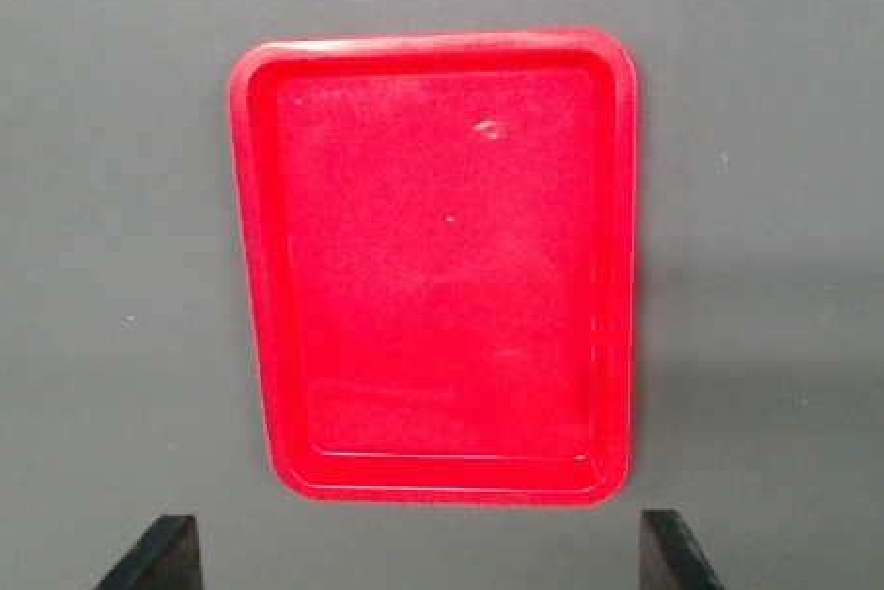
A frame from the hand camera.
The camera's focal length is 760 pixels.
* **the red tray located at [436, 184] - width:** 27 cm.
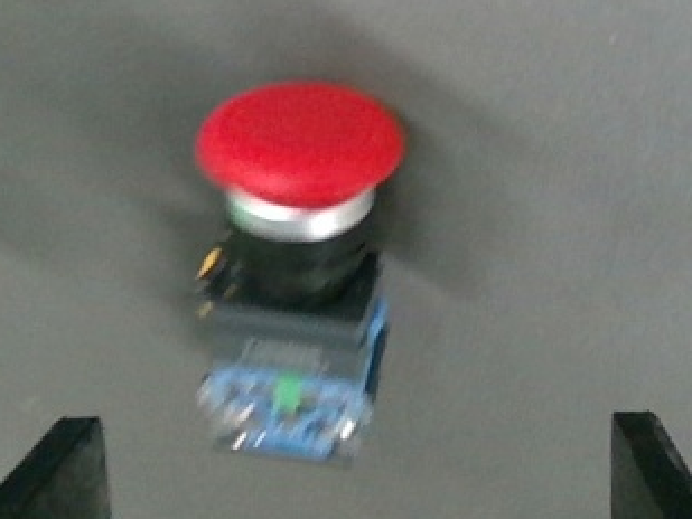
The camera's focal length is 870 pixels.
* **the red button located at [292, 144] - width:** 4 cm.
